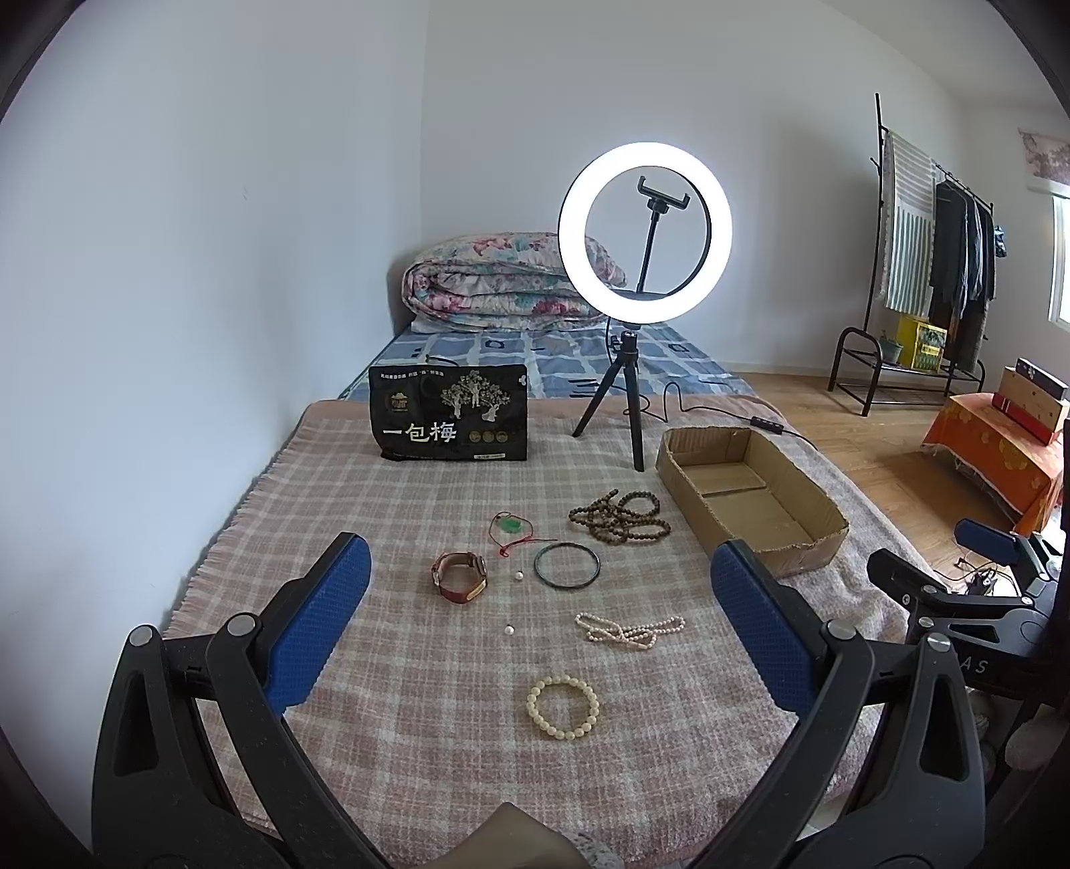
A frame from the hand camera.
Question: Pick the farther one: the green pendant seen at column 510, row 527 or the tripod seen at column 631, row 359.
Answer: My answer is the tripod.

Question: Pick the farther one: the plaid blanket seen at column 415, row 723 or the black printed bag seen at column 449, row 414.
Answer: My answer is the black printed bag.

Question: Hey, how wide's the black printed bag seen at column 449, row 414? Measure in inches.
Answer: About 5.6 inches across.

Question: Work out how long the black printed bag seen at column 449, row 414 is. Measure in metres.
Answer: Probably 0.237 metres.

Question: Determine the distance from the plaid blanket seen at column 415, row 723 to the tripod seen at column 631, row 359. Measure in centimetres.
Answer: Around 53.9 centimetres, point to point.

